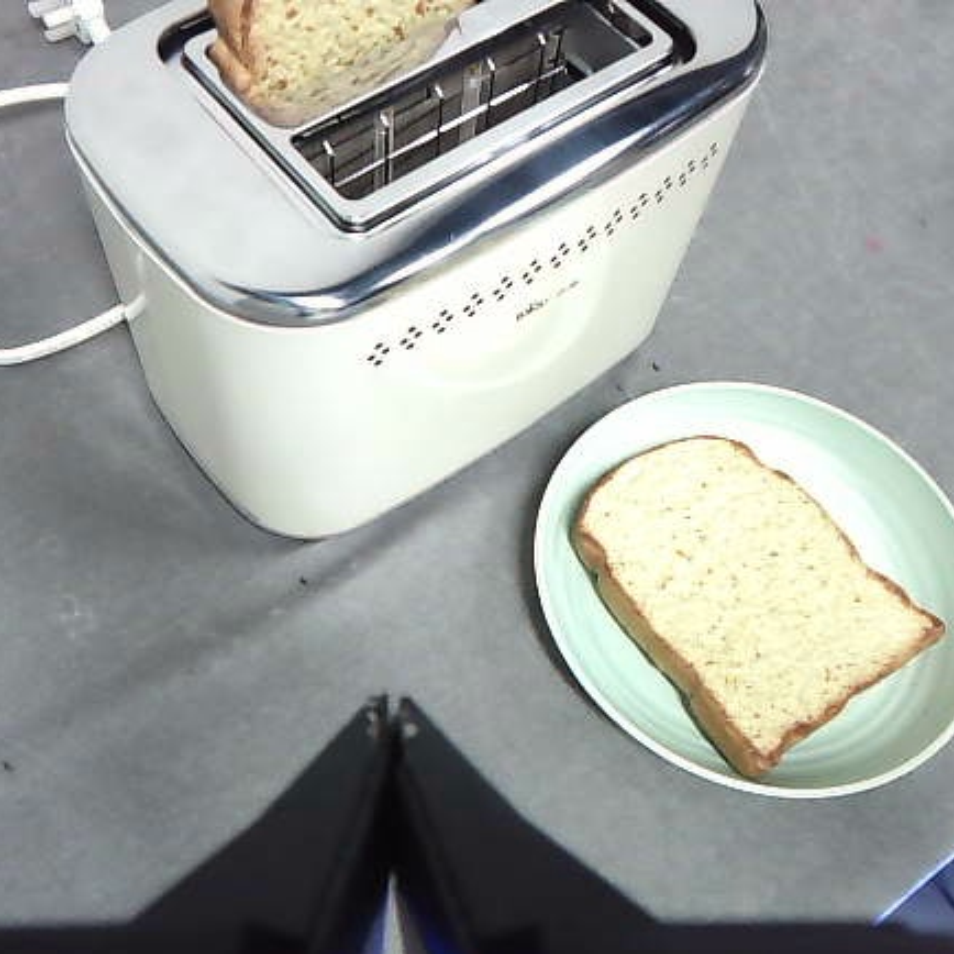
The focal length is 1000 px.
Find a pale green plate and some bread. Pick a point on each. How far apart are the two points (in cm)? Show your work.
Pale green plate: pixel (908, 533), depth ≈ 47.6 cm
Bread: pixel (728, 572), depth ≈ 45.8 cm
Gap across the image ≈ 9.3 cm
Depth gap = 47.6 - 45.8 = 1.8 cm
Total distance = √(gap across the image² + depth gap²) = √(9.3² + 1.8²) = 9.5 cm
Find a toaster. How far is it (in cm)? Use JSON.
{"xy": [381, 284], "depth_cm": 31.4}
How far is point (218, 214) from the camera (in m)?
0.323
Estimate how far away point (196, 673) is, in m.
0.441
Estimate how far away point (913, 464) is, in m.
0.481
